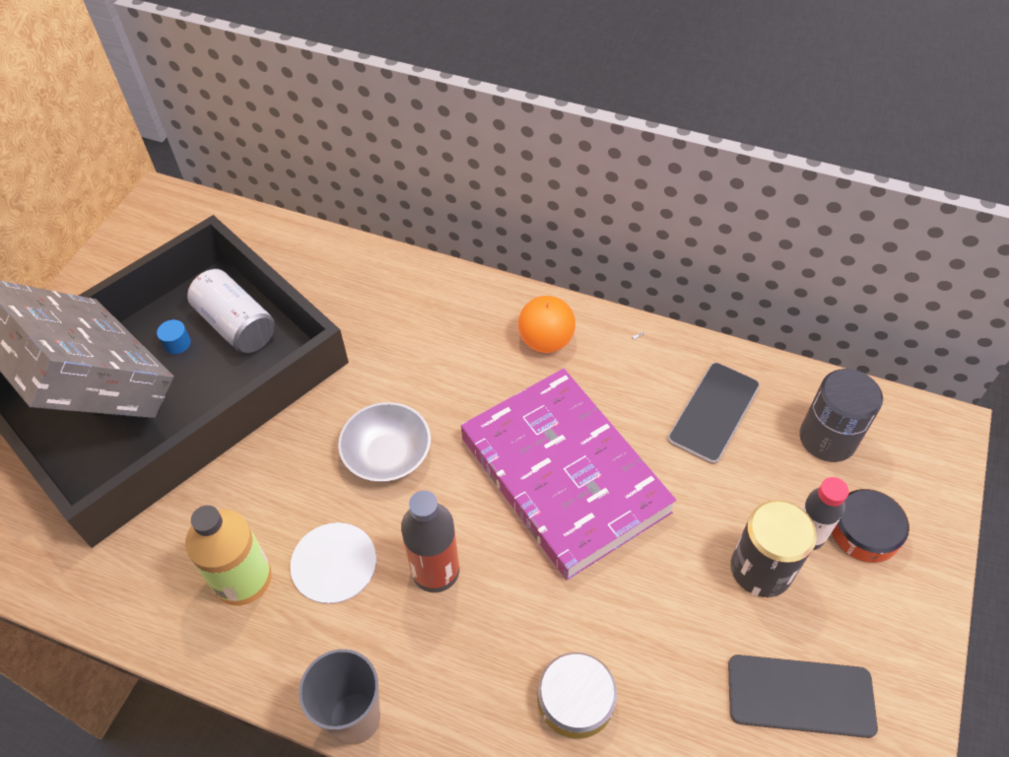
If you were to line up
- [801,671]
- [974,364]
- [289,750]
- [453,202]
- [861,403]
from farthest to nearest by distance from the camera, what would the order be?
[289,750]
[453,202]
[974,364]
[861,403]
[801,671]

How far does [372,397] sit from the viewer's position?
4.066 feet

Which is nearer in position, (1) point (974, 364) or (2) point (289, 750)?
(1) point (974, 364)

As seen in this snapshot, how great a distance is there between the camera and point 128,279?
4.201 ft

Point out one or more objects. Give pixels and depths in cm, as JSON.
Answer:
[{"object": "book", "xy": [567, 472], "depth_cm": 113.0}]

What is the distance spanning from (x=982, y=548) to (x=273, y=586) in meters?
1.72

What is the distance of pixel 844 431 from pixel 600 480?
0.30 m

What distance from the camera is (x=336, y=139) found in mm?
1400

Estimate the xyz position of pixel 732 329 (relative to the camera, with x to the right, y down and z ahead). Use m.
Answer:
(0.350, -0.075, 1.404)

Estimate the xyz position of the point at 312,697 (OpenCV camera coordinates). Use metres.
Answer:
(-0.196, 0.327, 0.938)

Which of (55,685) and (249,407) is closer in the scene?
(249,407)

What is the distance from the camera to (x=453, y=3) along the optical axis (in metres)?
3.38

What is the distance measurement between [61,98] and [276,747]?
51.29 inches

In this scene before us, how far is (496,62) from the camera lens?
317.1cm

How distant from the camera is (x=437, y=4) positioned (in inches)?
132.86

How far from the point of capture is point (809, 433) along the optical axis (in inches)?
45.57

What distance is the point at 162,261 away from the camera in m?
1.30
